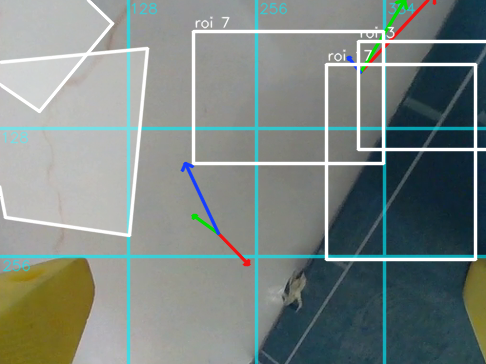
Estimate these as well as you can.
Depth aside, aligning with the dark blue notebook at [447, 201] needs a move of 1.6 inches right and 0.8 inches up.
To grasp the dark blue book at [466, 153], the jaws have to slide right.
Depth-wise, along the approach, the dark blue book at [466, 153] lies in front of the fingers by 0.3 inches.
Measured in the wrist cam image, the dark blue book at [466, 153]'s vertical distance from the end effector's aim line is 1.2 inches up.
